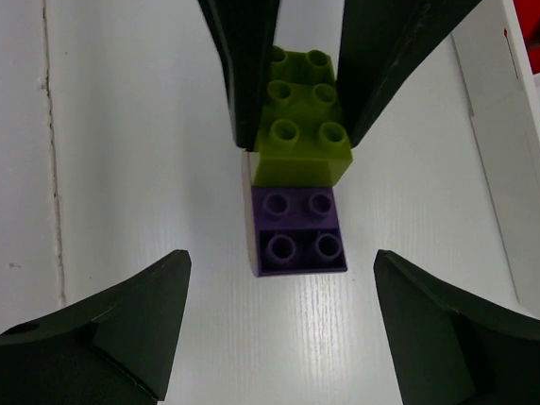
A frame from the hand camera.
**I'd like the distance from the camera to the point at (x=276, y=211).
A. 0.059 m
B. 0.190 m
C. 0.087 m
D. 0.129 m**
D

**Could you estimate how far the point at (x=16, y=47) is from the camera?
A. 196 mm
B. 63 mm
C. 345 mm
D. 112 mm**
C

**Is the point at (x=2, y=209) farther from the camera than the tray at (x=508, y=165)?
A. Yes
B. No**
A

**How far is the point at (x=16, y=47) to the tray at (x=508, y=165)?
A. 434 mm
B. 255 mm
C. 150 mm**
A

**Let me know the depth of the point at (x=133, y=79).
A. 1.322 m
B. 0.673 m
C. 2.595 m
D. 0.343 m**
D

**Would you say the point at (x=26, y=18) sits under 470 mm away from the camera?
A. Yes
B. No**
A

